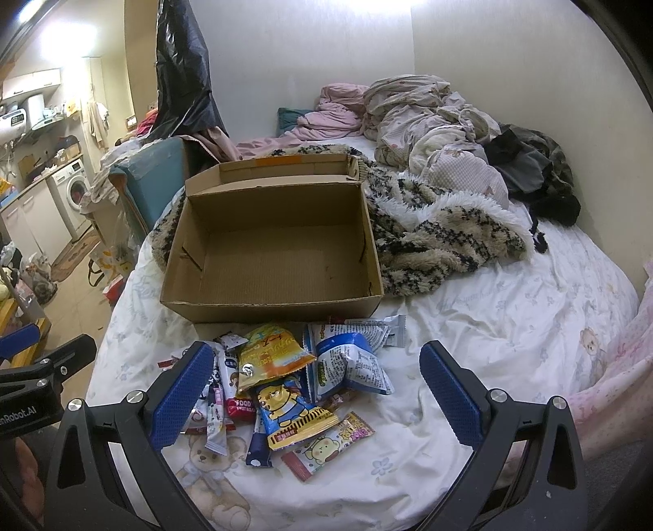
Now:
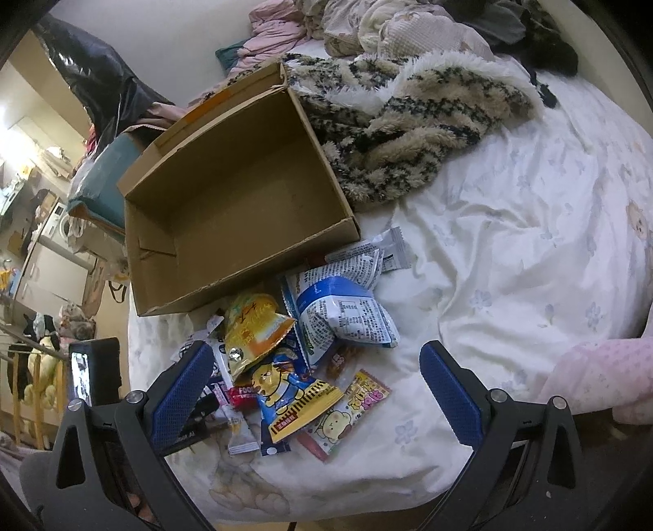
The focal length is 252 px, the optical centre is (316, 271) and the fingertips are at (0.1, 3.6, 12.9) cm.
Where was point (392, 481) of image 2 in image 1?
[364, 506]
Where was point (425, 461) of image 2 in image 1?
[399, 489]
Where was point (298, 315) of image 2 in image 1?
[316, 355]
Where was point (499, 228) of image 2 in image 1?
[476, 333]
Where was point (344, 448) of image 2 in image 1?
[326, 472]
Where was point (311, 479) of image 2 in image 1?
[287, 495]
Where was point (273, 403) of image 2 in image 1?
[276, 417]
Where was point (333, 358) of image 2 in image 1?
[333, 397]
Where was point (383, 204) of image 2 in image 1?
[394, 297]
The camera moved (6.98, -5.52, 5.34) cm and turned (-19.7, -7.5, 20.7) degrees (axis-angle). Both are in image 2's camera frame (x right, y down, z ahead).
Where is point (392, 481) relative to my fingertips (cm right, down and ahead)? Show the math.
In image 1: (364, 506)
Lens distortion: significant, but it mostly cancels in the depth
With the camera's turn undone = (364, 506) rotated by (19.7, 7.5, -20.7) degrees = (440, 357)
Disparity in y = 357 - 481 = -124 px
Pixels from centre = 357 - 271 = 86 px
Depth = (focal length · move down - pixels from centre · move ahead) / disparity = (252 · (-5.52) - 86 · 5.34) / (-124) = (-1391.04 - 459.24) / (-124) = -1850.28 / (-124) = 14.9 cm
Right of the camera ≈ 6.4 cm
Down from the camera ≈ 17.5 cm
From the fingertips = (right, down, depth) - fingertips = (6.4, 17.5, 14.9) - (0.1, 3.6, 12.9) = (6.3, 13.9, 2.0) cm
Would closing now pinch that exact spot? no
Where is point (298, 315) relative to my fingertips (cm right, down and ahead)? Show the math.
In image 1: (316, 355)
Lens distortion: small
With the camera's turn undone = (316, 355) rotated by (19.7, 7.5, -20.7) degrees = (361, 257)
Disparity in x = 361 - 298 = 63 px
Pixels from centre = 361 - 316 = 45 px
Depth = (focal length · move right - pixels from centre · move ahead) / disparity = (252 · 6.98 - 45 · 5.34) / 63 = (1758.96 - 240.3) / 63 = 1518.66 / 63 = 24.1 cm
Right of the camera = (x - centre x) · depth / focal length = (298 - 316) · 24.1 / 252 = -1.7 cm
Down from the camera = (y - centre y) · depth / focal length = (315 - 271) · 24.1 / 252 = 4.2 cm
From the fingertips = (right, down, depth) - fingertips = (-1.7, 4.2, 24.1) - (0.1, 3.6, 12.9) = (-1.8, 0.6, 11.2) cm
Would closing now pinch that exact spot? no
